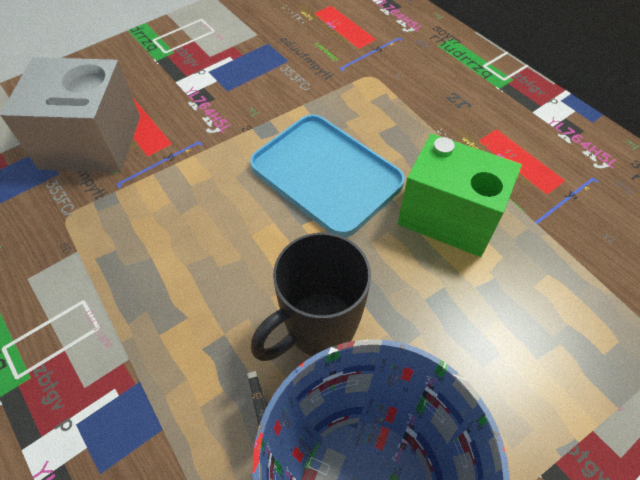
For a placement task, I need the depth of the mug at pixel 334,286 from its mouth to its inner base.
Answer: approximately 8.9 centimetres
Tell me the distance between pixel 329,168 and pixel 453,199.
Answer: approximately 15.5 centimetres
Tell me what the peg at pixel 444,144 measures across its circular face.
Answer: approximately 1.8 centimetres
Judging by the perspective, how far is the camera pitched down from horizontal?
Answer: approximately 57 deg
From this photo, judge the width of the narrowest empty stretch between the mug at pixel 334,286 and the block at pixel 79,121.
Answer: approximately 24.6 centimetres
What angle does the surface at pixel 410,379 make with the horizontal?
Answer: approximately 85 deg
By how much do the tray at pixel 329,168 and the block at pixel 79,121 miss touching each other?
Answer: approximately 14.0 centimetres
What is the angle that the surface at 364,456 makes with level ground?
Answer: approximately 0 deg
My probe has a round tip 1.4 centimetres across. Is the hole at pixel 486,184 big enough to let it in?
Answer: yes
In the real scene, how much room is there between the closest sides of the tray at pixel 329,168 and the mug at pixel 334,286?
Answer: approximately 6.5 centimetres
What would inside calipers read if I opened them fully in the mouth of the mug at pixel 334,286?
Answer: approximately 6.8 centimetres
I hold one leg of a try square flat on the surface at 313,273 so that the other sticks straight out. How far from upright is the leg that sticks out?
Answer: approximately 86 deg
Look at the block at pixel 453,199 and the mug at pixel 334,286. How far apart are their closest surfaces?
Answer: approximately 9.8 centimetres
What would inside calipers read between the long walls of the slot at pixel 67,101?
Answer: approximately 1.1 centimetres
